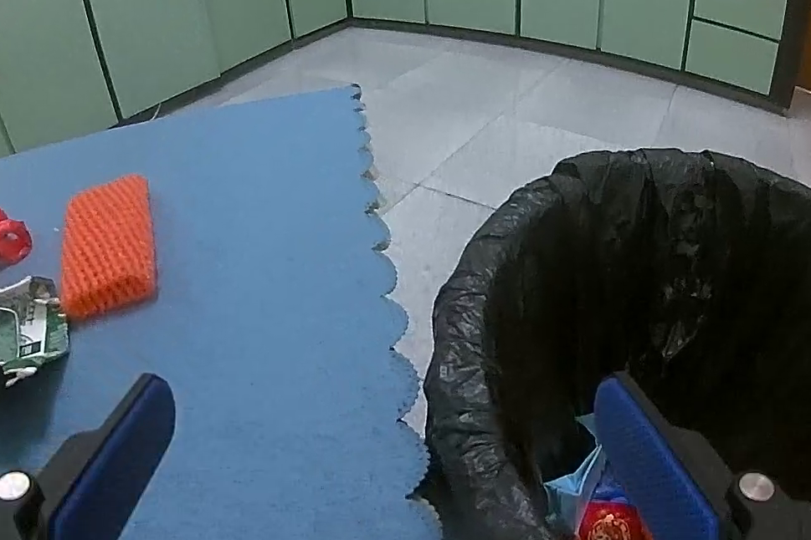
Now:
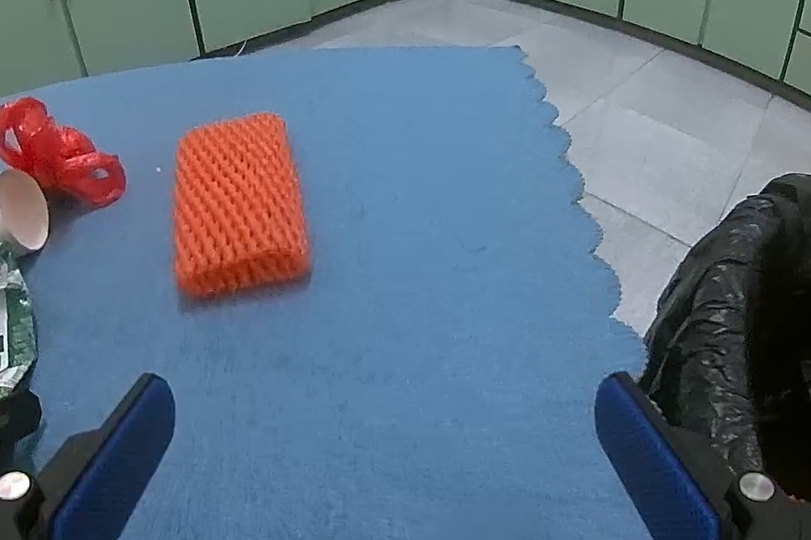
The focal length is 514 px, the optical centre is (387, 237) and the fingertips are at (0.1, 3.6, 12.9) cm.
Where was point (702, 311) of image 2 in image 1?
[454, 282]
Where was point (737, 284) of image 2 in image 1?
[491, 256]
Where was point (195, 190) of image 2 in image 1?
[76, 240]
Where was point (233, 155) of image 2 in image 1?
[104, 210]
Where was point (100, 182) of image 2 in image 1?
[11, 243]
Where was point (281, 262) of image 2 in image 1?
[135, 286]
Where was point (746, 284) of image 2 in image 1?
[502, 255]
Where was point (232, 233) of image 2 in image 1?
[97, 269]
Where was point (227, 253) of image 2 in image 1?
[94, 283]
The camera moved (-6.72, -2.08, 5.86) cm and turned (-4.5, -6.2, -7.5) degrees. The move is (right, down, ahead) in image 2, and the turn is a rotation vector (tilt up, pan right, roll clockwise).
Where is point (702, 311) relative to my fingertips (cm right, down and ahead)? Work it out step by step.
Match in image 1: (454, 282)
Lens distortion: too large to triangulate
Depth ≈ 17.3 cm
Right of the camera ≈ 12.4 cm
Down from the camera ≈ 2.9 cm
From the fingertips = (right, down, depth) − fingertips = (12.4, 2.9, 17.3) − (0.1, 3.6, 12.9) = (12.3, -0.7, 4.4) cm
Between the fingers? no
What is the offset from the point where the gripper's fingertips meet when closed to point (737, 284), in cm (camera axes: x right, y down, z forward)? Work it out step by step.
Match in image 1: (491, 256)
Lens distortion: too large to triangulate
Depth ≈ 17.6 cm
Right of the camera ≈ 14.5 cm
Down from the camera ≈ 2.0 cm
From the fingertips = (right, down, depth) − fingertips = (14.5, 2.0, 17.6) − (0.1, 3.6, 12.9) = (14.4, -1.6, 4.7) cm
Between the fingers? no
